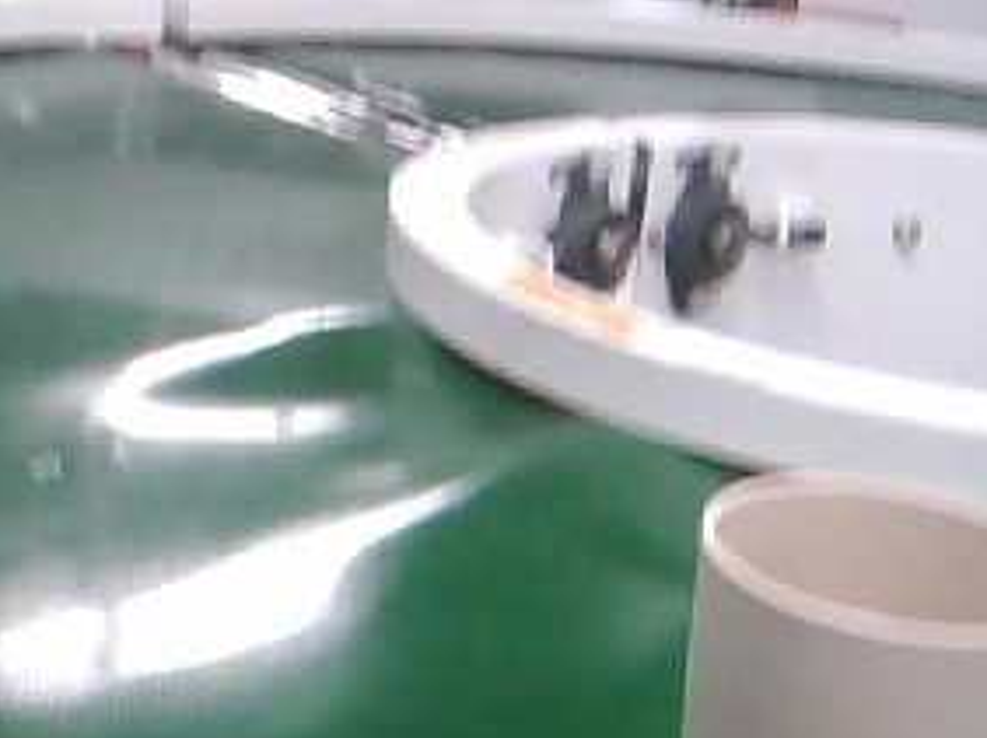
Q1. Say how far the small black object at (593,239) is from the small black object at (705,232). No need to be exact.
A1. 103 mm

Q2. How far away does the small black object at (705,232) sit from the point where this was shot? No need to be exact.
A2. 1084 mm

